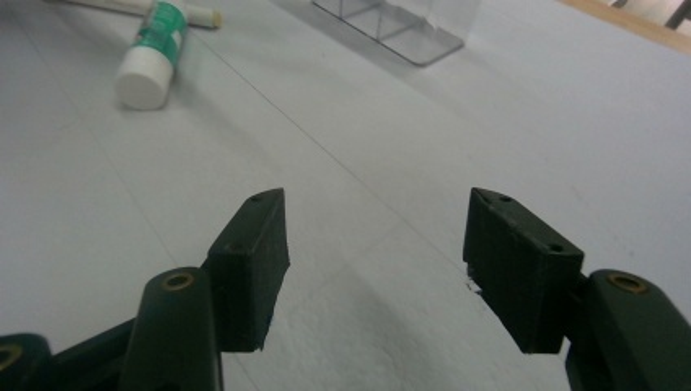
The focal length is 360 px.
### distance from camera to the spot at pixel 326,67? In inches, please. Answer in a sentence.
The spot at pixel 326,67 lies at roughly 9.5 inches from the camera.

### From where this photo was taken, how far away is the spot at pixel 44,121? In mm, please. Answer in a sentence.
From where the picture was taken, the spot at pixel 44,121 is about 194 millimetres away.

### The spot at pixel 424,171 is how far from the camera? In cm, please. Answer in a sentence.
From where the picture was taken, the spot at pixel 424,171 is about 19.0 centimetres away.

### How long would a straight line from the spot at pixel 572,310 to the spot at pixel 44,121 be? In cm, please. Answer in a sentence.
A string stretched from the spot at pixel 572,310 to the spot at pixel 44,121 would measure 25.3 centimetres.

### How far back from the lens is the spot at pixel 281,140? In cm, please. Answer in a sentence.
From the lens, the spot at pixel 281,140 is about 19.7 centimetres away.

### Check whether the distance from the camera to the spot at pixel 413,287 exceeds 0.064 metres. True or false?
True

